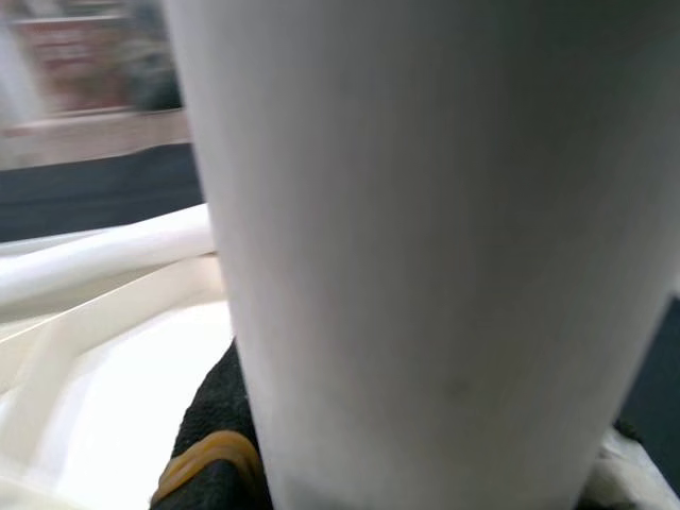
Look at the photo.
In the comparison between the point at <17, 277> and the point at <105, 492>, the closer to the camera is the point at <105, 492>.
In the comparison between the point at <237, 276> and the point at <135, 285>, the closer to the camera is the point at <237, 276>.
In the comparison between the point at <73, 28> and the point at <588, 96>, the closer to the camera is the point at <588, 96>.
